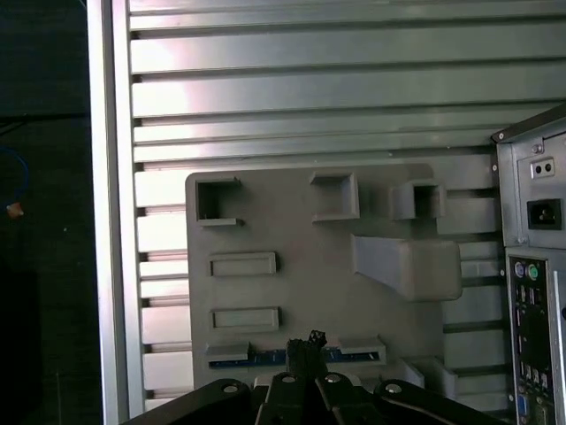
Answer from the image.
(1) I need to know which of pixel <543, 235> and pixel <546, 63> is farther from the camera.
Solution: Pixel <546, 63>.
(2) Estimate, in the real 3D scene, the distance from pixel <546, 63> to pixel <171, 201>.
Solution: Approximately 36.4cm.
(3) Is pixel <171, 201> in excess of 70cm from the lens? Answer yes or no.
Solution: No.
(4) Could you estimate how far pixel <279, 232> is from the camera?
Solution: Approximately 30.0cm.
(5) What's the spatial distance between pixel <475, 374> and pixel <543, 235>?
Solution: Approximately 13.5cm.
